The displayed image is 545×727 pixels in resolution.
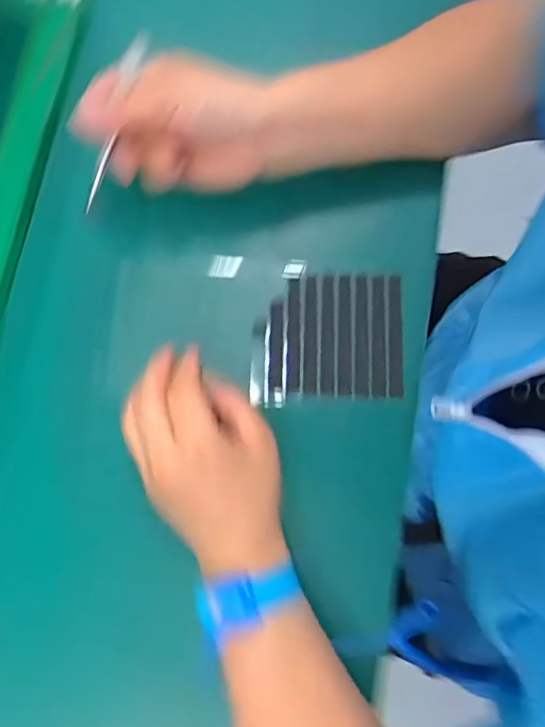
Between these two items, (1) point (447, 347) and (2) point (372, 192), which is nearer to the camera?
(2) point (372, 192)

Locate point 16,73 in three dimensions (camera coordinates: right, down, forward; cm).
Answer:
(-25.2, -28.5, 55.8)

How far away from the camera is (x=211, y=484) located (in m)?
0.317

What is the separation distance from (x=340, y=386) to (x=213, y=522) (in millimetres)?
131

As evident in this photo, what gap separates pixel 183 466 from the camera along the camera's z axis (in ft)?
1.027

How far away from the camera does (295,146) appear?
37.1cm

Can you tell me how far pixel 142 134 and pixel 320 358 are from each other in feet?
0.606

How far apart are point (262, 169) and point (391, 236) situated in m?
0.112

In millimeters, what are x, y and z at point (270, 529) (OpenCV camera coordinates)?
(-1, 95, 325)

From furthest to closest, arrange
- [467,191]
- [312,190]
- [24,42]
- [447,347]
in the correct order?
[467,191]
[24,42]
[447,347]
[312,190]

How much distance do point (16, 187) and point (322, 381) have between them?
47.4cm

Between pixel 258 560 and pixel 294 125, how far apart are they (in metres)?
0.267

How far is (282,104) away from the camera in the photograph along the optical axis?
353 mm

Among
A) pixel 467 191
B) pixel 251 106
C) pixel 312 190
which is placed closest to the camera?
pixel 251 106

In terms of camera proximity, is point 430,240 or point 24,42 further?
point 24,42

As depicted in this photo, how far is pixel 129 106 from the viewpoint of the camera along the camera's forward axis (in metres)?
0.347

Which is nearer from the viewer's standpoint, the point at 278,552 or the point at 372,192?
the point at 278,552

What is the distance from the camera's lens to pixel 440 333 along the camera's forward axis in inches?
19.47

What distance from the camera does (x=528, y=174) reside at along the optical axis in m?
0.632

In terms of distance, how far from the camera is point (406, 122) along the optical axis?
37.9 cm

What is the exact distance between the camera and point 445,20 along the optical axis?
370mm

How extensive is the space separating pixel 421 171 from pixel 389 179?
0.078ft

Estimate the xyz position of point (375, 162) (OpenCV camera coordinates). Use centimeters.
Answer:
(7.1, -13.9, 39.3)
